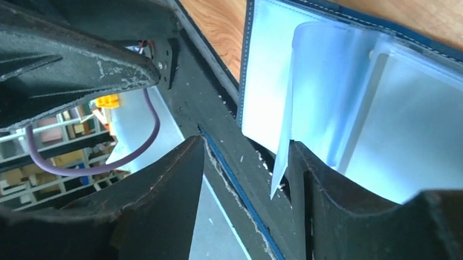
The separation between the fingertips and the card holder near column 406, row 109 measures 7.1 cm.
